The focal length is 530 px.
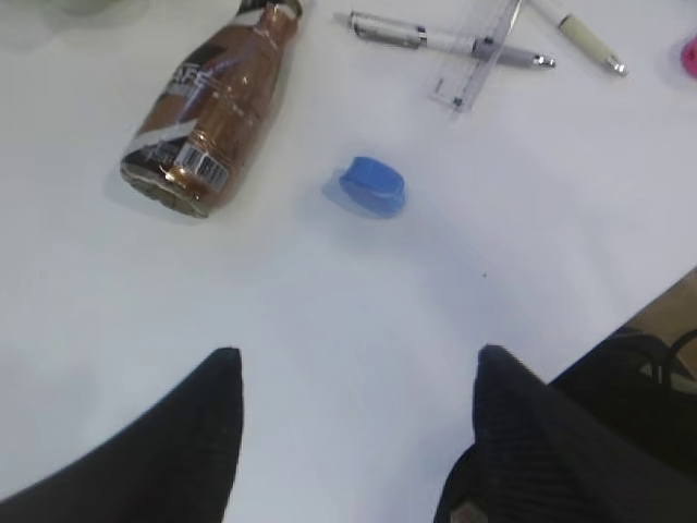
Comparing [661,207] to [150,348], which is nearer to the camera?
[150,348]

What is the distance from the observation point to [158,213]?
33.1cm

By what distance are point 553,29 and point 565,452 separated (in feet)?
1.156

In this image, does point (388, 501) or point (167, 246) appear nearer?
point (388, 501)

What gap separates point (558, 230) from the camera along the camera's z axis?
329mm

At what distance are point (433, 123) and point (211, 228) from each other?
156mm

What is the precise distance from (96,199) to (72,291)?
57mm

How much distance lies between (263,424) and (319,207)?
0.131 m

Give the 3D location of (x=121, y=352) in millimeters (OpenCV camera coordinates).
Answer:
(-131, 62, 310)

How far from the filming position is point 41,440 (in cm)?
29.8

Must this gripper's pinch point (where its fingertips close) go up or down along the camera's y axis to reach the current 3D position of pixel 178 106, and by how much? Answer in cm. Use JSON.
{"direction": "up", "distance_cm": 10.5}

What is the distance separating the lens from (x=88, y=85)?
0.353 meters

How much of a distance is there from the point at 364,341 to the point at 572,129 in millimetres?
191

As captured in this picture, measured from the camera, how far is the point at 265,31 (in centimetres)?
31.6

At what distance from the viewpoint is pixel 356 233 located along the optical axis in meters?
0.328

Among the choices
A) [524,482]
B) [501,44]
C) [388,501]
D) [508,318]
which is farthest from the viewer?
[501,44]

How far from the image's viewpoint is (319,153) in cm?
34.1

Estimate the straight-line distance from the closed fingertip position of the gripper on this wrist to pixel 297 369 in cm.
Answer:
19.4

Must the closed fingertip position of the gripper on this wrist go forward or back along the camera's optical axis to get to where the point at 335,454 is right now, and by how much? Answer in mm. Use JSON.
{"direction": "forward", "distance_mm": 177}

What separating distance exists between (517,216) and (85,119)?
0.281m

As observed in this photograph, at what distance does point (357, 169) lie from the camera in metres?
0.306

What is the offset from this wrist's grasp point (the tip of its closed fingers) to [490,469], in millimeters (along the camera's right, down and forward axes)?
(26, 14, -11)

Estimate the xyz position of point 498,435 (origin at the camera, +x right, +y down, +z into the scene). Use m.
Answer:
(0.029, 0.037, 0.103)

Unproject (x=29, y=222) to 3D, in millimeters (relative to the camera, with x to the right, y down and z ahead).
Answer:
(-194, -13, 329)

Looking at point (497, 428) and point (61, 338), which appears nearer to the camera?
point (497, 428)

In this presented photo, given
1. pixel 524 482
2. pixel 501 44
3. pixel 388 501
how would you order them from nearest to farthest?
1. pixel 524 482
2. pixel 388 501
3. pixel 501 44

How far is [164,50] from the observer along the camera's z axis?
0.360m
